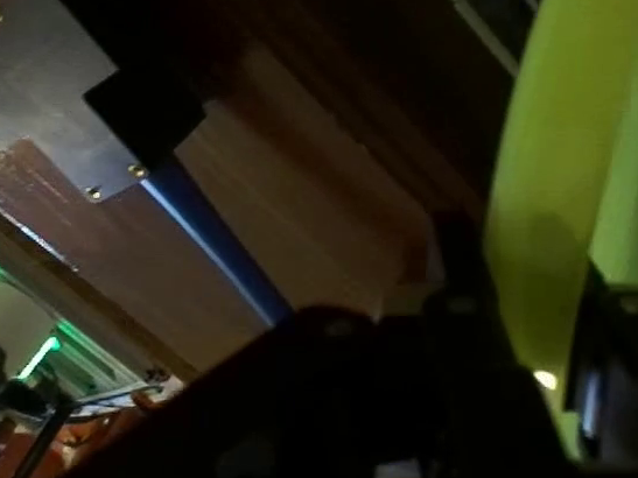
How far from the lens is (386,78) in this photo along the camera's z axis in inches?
13.45

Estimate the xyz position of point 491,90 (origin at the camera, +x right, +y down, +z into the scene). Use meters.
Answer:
(0.075, -0.065, 0.367)

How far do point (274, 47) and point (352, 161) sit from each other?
0.059m

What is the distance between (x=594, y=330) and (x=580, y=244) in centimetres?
1.6

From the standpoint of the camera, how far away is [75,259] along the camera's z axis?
50.9 centimetres

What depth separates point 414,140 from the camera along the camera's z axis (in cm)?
34.9

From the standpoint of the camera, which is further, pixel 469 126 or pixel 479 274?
pixel 469 126

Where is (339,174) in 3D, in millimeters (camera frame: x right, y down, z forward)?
(9, -28, 364)

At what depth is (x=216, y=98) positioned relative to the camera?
359 millimetres

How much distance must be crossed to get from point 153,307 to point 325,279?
0.133 meters

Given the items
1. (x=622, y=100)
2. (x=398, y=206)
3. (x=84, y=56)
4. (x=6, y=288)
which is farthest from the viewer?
(x=6, y=288)

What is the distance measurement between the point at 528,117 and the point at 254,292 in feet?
0.817

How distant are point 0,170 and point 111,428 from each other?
4.105ft

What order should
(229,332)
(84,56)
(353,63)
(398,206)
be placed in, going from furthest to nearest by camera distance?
1. (229,332)
2. (398,206)
3. (353,63)
4. (84,56)

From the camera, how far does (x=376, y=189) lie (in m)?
0.362

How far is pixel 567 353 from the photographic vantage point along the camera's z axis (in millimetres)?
139

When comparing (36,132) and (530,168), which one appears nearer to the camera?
(530,168)

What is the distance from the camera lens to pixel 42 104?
0.325 metres

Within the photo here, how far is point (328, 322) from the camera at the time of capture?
0.396ft

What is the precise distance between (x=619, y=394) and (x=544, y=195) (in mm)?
37

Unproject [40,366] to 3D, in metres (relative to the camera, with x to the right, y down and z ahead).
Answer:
(-0.470, 0.214, 1.477)

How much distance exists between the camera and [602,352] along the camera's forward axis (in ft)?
0.400
